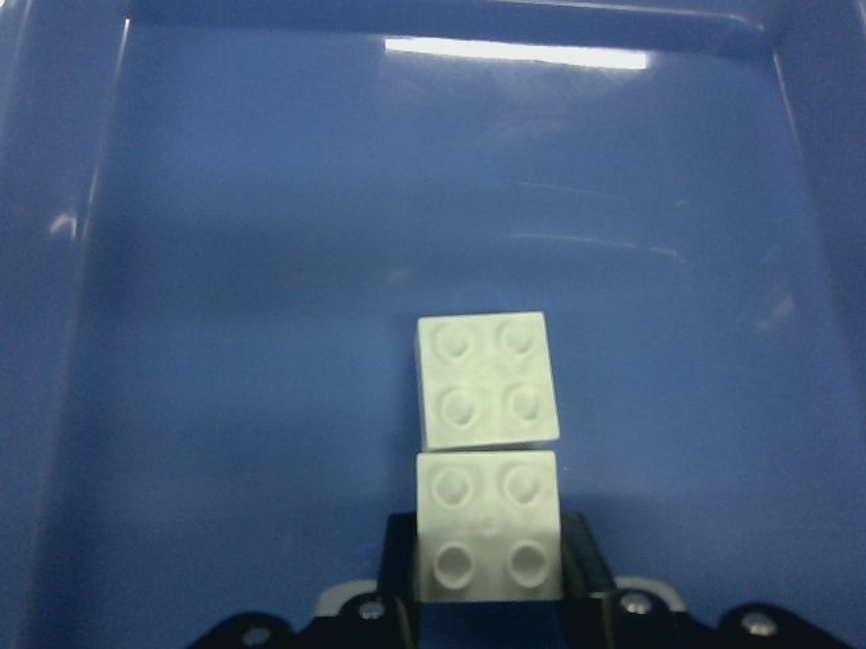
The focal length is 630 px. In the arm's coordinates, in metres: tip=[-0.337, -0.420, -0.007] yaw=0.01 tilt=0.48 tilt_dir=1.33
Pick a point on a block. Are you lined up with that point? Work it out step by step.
Block: at (489, 506)
Spot straight below the gripper: (485, 551)
Offset right in the picture ≈ -0.003 m
Offset up in the picture ≈ 0.009 m
Picture right, in the arm's axes = (cos(yaw), sin(yaw)) = (cos(0.01), sin(0.01)) = (1.000, 0.010)
Picture up, in the arm's axes = (-sin(yaw), cos(yaw)) = (-0.010, 1.000)
Move = offset right · picture right + offset up · picture up = -0.003 · (1.000, 0.010) + 0.009 · (-0.010, 1.000) = (-0.003, 0.009) m
Goal = tip + move = (-0.337, -0.420) + (-0.003, 0.009) = (-0.340, -0.411) m
Length of the move = √((-0.003)² + 0.009²) = 0.009 m
Lined up (within 0.02 m)? 0.009 < 0.02, so yes
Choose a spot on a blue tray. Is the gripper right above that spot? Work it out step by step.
Blue tray: at (248, 185)
Spot straight below the gripper: (485, 551)
Offset right in the picture ≈ -0.066 m
Offset up in the picture ≈ 0.100 m
Picture right, in the arm's axes = (cos(yaw), sin(yaw)) = (cos(0.01), sin(0.01)) = (1.000, 0.010)
Picture up, in the arm's axes = (-sin(yaw), cos(yaw)) = (-0.010, 1.000)
Move = offset right · picture right + offset up · picture up = -0.066 · (1.000, 0.010) + 0.100 · (-0.010, 1.000) = (-0.067, 0.099) m
Goal = tip + move = (-0.337, -0.420) + (-0.067, 0.099) = (-0.404, -0.321) m
Length of the move = √((-0.067)² + 0.099²) = 0.120 m
Lined up (within 0.02 m)? 0.120 ≥ 0.02, so no
